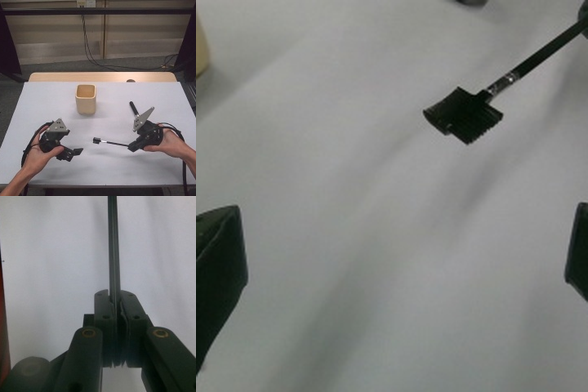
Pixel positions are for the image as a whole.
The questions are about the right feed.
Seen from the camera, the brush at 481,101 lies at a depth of 15.6 cm.
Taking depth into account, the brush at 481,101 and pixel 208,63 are 17.2 cm apart.
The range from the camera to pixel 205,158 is 19.0 cm.
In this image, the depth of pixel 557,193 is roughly 21.3 cm.
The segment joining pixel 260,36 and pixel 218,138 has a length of 9.5 cm.
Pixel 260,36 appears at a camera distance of 24.9 cm.
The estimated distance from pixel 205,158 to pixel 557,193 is 20.3 cm.
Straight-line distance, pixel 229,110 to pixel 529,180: 18.6 cm.
